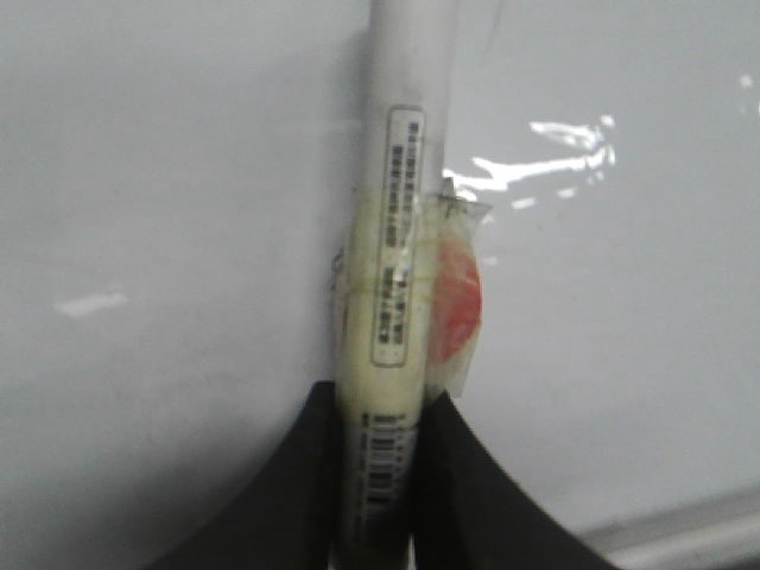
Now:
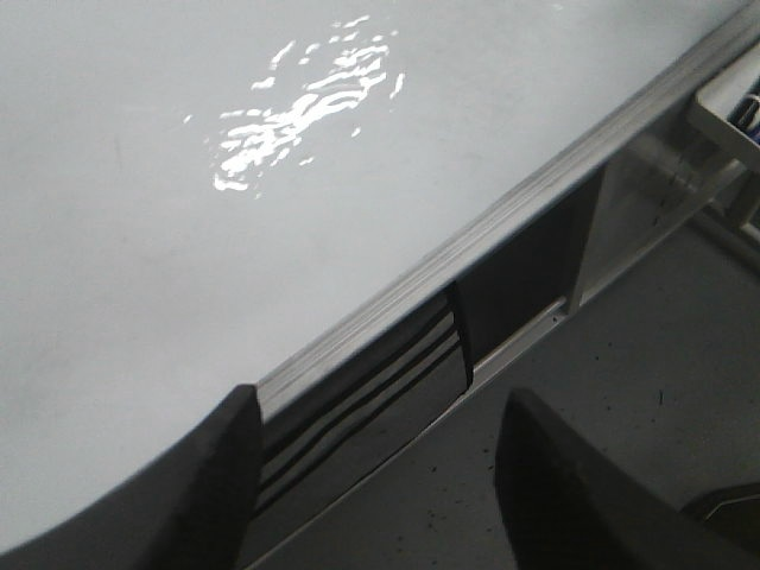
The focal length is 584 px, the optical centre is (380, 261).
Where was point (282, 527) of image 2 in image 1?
out of view
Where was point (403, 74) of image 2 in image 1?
out of view
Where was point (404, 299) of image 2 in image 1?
out of view
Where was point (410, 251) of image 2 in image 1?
out of view
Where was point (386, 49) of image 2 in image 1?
out of view
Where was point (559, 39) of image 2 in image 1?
out of view
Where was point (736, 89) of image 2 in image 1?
out of view
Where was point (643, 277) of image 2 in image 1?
out of view
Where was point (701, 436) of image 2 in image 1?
out of view
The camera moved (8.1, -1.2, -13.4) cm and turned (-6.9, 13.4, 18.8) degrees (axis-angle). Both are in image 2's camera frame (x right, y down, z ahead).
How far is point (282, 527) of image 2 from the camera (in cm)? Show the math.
In image 1: out of view, so can't triangulate
Depth by eye ≈ 56.1 cm
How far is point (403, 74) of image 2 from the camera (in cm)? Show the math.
In image 1: out of view, so can't triangulate
Depth by eye ≈ 28.3 cm
